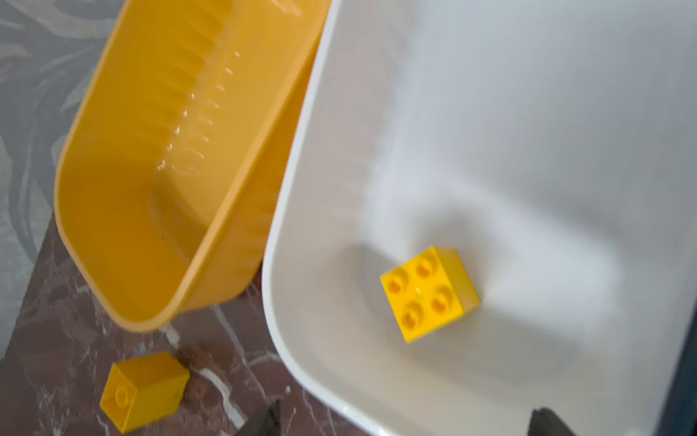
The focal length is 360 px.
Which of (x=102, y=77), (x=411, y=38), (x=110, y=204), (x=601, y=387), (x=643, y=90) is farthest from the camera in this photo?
(x=110, y=204)

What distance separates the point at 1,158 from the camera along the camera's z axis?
1.477ft

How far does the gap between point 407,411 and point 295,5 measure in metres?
0.259

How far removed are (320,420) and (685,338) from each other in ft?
0.665

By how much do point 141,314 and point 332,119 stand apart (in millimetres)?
166

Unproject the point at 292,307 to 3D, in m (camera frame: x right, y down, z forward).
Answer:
(-0.026, 0.042, 0.183)

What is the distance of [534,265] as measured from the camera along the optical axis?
0.559ft

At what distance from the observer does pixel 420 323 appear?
0.528ft

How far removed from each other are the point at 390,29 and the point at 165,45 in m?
0.181

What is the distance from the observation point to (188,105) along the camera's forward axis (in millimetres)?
318

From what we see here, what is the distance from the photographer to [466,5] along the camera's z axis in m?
0.200

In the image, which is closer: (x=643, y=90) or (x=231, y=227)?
(x=643, y=90)

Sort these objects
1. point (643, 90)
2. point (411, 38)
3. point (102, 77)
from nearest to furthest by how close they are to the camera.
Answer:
point (643, 90), point (411, 38), point (102, 77)

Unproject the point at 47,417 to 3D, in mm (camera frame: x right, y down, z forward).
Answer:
(-295, 186, 402)

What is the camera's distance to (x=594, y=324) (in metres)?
0.149

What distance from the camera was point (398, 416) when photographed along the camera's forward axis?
0.148 meters

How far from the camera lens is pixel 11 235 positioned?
48.6 centimetres

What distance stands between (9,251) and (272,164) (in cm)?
46.3

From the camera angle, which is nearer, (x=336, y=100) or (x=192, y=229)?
(x=336, y=100)

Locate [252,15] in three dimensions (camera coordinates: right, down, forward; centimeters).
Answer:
(-7.2, -14.6, 29.2)

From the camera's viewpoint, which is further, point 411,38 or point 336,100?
point 411,38

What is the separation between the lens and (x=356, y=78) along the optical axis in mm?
190

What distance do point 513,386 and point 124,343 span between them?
33.0 cm
